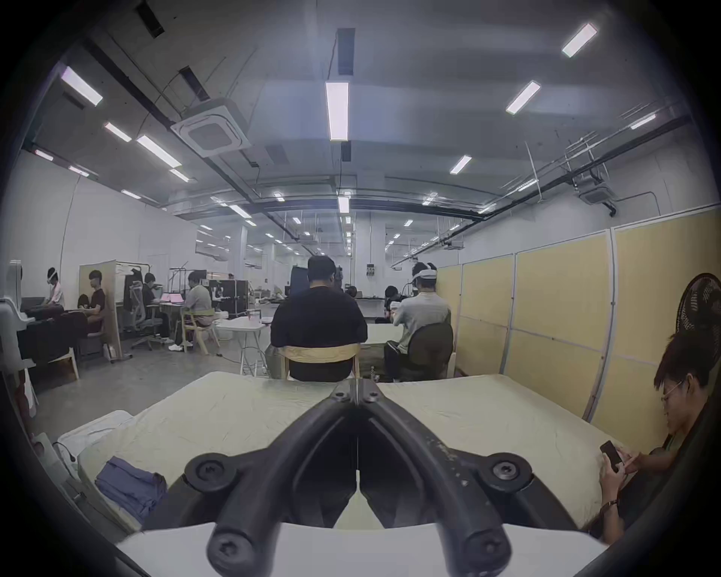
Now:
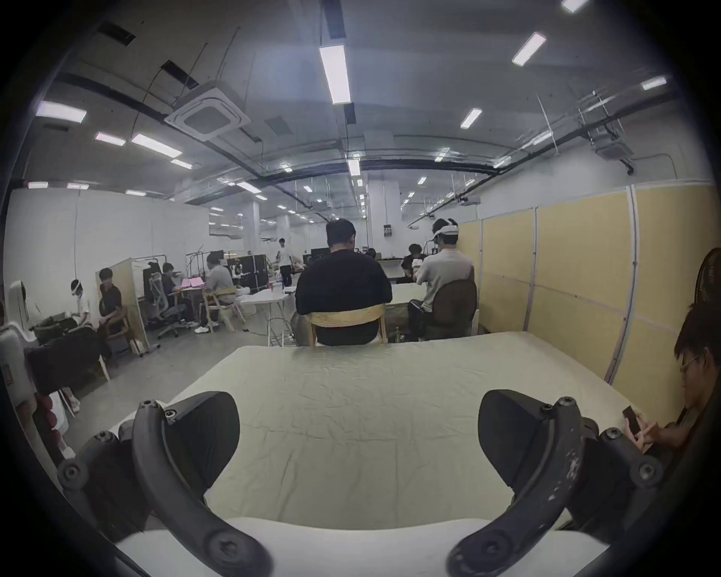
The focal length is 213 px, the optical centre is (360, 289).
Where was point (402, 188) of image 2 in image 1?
[388, 229]
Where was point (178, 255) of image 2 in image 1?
[162, 268]
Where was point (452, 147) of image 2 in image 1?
[440, 192]
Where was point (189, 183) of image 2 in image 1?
[183, 196]
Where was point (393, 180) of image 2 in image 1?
[380, 220]
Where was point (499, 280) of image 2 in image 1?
[476, 323]
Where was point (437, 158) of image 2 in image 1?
[425, 202]
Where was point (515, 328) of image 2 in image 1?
[491, 371]
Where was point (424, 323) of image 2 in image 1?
[399, 364]
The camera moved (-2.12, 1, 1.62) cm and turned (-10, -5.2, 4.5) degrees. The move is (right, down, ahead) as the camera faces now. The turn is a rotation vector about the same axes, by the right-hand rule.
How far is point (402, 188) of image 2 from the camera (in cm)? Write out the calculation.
Same point in image 1: (388, 229)
Lens distortion: too large to triangulate
Depth by eye ~ 684.9 cm
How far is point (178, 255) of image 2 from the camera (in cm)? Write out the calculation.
Same point in image 1: (162, 268)
Lens distortion: too large to triangulate
Depth by eye ~ 373.7 cm
